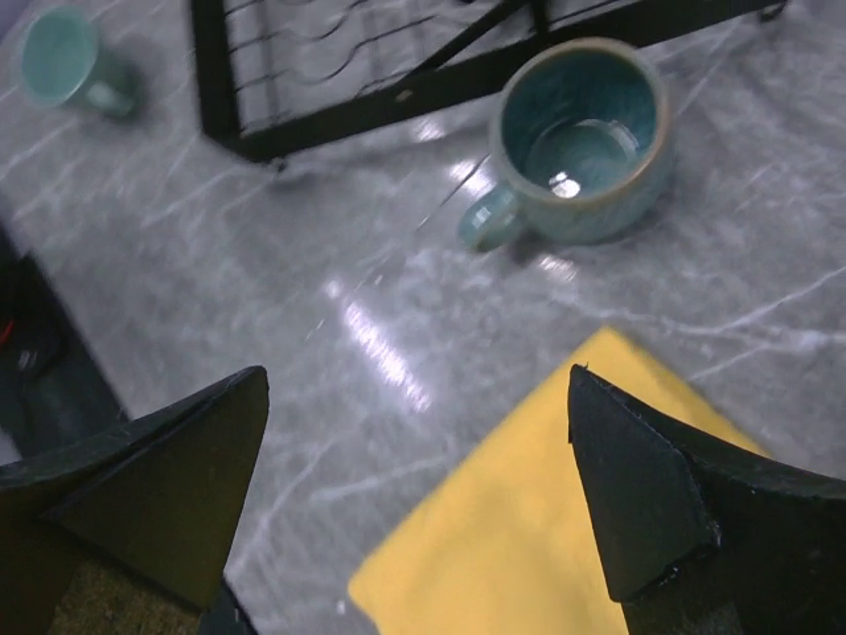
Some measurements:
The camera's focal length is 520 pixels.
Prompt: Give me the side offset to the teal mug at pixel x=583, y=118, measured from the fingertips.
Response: 0.104m to the right.

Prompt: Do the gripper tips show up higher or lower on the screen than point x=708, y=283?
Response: Lower.

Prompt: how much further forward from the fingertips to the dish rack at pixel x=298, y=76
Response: Around 0.341m.

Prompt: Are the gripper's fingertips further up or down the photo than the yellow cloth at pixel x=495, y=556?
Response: Up.

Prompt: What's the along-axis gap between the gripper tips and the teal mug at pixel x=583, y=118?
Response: Around 0.242m.

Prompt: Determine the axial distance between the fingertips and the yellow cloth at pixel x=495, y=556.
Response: Around 0.012m.

